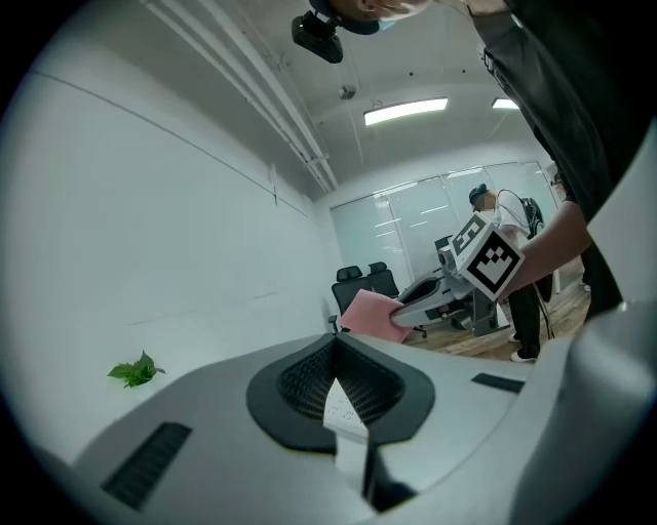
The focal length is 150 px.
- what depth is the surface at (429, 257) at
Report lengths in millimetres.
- About 2443 millimetres.
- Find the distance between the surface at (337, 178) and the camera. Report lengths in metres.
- Somewhere near 2.952 metres.
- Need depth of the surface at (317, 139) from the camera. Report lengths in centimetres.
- Somewhere near 214.4 centimetres.
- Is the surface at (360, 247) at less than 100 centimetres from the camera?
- no
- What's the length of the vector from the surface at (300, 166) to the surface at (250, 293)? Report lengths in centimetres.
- Roughly 280.7 centimetres.
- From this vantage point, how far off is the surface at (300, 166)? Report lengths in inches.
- It's 112.1 inches away.
